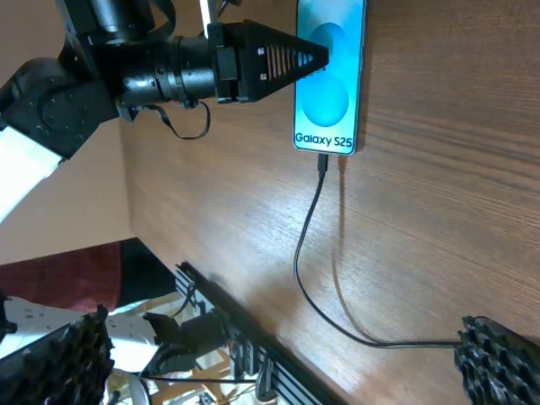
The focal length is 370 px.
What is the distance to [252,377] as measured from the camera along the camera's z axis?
0.570 metres

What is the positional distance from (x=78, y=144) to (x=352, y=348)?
352 mm

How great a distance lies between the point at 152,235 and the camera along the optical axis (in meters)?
0.924

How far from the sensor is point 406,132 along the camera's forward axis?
0.311 metres

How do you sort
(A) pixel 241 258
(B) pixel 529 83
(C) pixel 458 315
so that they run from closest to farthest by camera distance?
(B) pixel 529 83
(C) pixel 458 315
(A) pixel 241 258

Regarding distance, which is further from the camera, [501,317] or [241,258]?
[241,258]

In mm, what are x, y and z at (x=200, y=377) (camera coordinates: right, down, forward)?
(-112, 284, 597)

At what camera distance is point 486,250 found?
0.273 meters

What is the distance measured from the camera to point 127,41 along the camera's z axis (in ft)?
1.050

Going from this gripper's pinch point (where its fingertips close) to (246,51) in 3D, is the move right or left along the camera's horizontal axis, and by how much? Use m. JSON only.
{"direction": "left", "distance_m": 0.023}

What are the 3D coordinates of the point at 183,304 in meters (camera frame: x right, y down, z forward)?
(-0.169, 0.201, 0.729)

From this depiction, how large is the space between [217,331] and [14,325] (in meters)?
0.294

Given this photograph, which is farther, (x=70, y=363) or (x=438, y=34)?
(x=438, y=34)

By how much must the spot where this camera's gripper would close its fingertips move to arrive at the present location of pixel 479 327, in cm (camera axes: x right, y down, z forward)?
(4.7, -0.4, -0.8)

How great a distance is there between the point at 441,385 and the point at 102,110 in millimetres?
391

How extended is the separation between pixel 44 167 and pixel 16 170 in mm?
20

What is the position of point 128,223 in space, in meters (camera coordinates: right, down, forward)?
(-0.392, 0.058, 1.035)

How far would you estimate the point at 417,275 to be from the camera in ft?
1.073

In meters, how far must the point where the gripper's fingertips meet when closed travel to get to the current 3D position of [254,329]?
0.515

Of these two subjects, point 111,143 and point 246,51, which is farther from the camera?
point 111,143

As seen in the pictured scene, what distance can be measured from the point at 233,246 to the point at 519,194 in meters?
0.428

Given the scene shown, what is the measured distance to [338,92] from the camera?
353mm

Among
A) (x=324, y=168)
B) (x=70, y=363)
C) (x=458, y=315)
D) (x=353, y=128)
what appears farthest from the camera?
(x=324, y=168)

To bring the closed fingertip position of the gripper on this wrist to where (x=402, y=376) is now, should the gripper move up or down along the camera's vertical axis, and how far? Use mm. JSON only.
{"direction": "down", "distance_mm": 142}

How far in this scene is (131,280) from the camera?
3.822ft

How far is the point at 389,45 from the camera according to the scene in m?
0.309

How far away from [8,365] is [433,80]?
30.7 cm
